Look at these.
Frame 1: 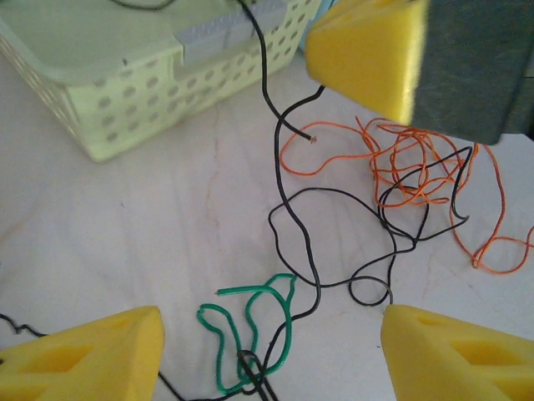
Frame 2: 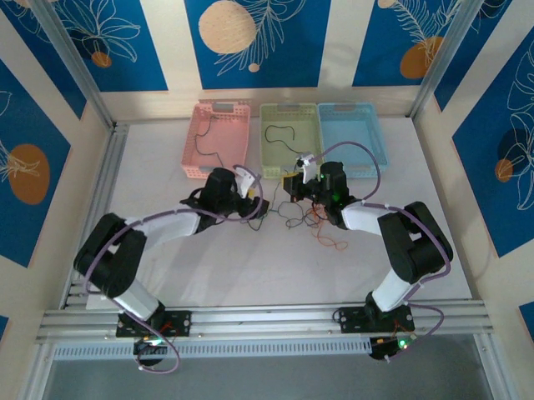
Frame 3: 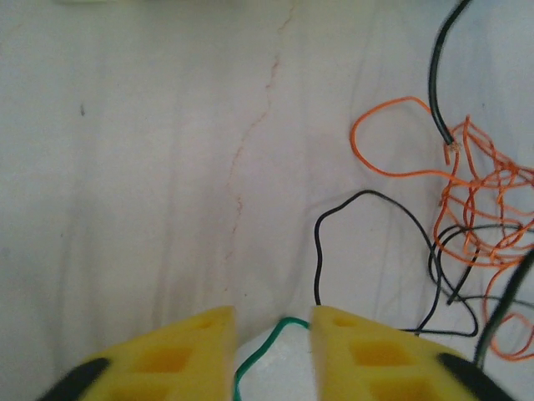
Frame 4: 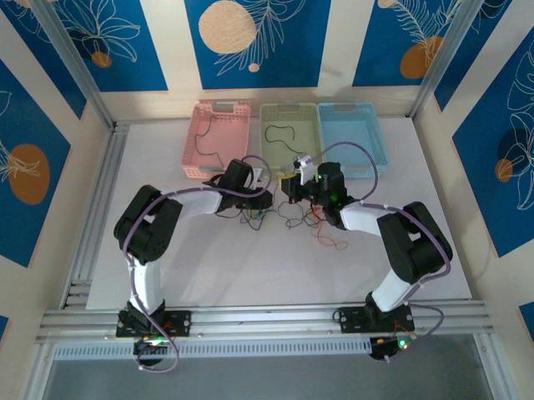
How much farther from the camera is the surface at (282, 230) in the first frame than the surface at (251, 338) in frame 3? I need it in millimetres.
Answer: 100 mm
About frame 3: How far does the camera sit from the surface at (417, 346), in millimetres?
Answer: 67 mm
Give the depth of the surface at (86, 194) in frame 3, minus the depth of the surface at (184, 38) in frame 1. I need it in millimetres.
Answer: -69 mm
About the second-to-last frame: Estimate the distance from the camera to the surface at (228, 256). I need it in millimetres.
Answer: 121 mm
